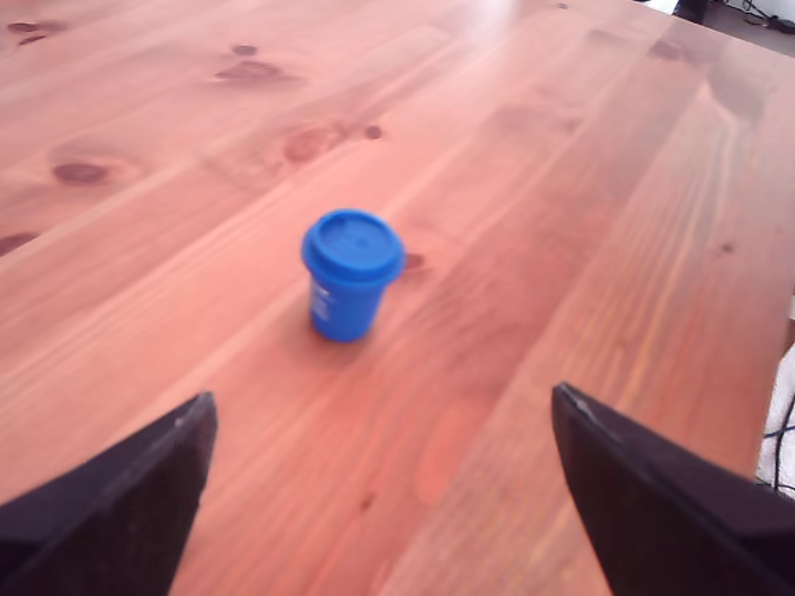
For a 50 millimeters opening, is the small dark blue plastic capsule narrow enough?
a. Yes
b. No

a

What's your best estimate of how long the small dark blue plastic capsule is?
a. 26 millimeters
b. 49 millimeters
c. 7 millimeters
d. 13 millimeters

b

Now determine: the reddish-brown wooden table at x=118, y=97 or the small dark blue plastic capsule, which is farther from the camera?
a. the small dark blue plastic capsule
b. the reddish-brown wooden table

b

